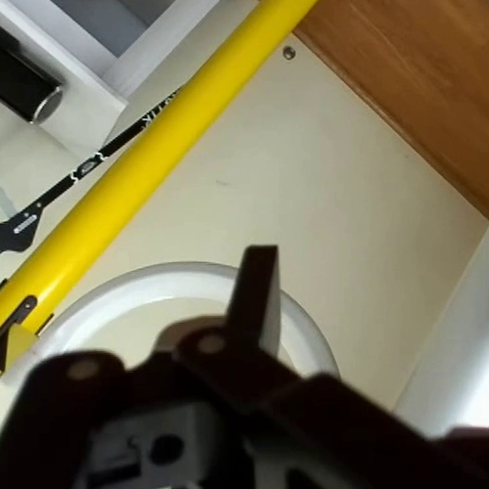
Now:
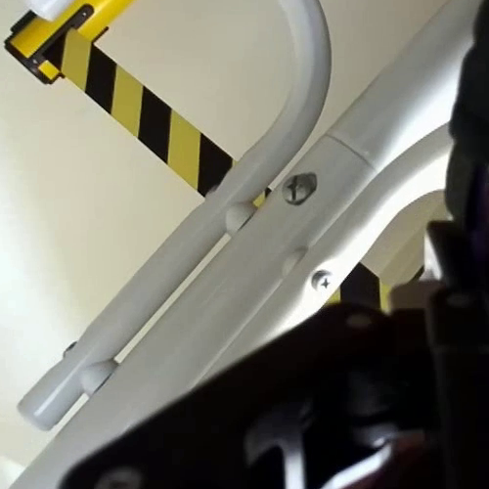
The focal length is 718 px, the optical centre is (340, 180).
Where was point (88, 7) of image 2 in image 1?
[31, 298]
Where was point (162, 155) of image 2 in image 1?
hidden
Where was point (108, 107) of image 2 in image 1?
hidden
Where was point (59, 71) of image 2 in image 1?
[1, 372]
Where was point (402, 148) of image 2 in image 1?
out of view
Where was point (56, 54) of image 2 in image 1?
out of view
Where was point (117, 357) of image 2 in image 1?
out of view
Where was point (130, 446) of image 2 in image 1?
on the gripper
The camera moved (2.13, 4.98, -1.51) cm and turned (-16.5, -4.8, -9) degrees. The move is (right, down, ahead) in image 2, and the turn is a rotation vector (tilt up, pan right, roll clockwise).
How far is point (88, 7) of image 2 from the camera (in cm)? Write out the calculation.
In image 1: (31, 298)
Lens distortion: small
Corrected for the turn = (31, 298) rotated by (16.5, 4.8, 9) degrees = (101, 46)
Shift in y = 46 - 7 = 39 px
Pixels from centre = 46 - 180 = -134 px
Depth = (focal length × move down - pixels from centre × move ahead) / shift = (718 × 4.98 - (-134) × (-1.51)) / 39 = (3575.64 - 202.34) / 39 = 3373.3 / 39 = 86.5 cm
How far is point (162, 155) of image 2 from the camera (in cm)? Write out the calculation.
In image 1: hidden, so can't triangulate
Estimated depth ≈ 74.7 cm
